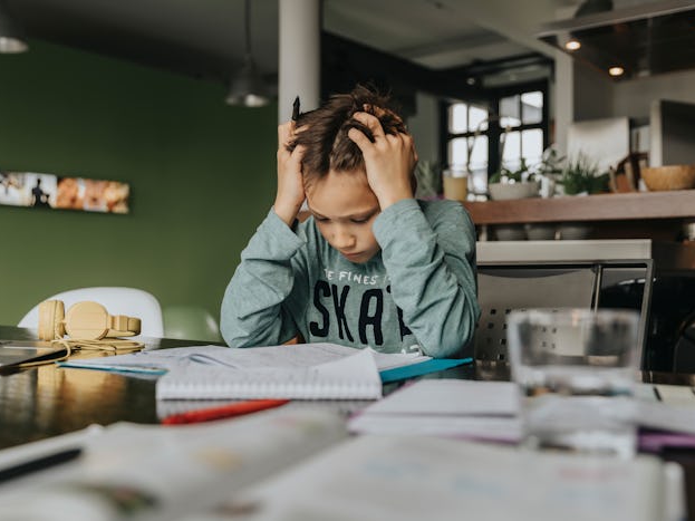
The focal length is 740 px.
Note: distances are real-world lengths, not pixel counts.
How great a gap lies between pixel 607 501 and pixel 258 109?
7529mm

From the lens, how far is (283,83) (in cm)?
417

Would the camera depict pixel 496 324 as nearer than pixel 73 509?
No

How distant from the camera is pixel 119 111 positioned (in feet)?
20.8

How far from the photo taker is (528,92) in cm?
882

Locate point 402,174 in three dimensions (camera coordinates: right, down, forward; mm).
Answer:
(83, -130, 1118)

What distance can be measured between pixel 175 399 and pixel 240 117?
6.99 meters

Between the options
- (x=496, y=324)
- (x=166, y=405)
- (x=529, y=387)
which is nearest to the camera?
(x=529, y=387)

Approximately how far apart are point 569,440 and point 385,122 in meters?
0.86

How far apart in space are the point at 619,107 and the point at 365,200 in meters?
5.97

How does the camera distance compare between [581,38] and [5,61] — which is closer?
[581,38]

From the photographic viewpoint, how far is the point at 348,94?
132 cm

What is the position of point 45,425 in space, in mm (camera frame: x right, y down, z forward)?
(-237, 130, 580)

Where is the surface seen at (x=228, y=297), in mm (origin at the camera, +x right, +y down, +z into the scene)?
(-197, 61, 1219)

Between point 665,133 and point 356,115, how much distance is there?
16.9 feet

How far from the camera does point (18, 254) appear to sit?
18.4ft

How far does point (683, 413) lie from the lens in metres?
0.55

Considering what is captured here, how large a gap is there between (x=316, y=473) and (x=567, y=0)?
229 inches

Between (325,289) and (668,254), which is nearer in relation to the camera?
(325,289)

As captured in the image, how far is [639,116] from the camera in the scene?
6303 millimetres

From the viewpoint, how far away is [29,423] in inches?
23.1

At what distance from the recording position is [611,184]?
3507 millimetres

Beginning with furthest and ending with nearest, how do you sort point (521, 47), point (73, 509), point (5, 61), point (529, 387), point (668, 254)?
point (521, 47)
point (5, 61)
point (668, 254)
point (529, 387)
point (73, 509)
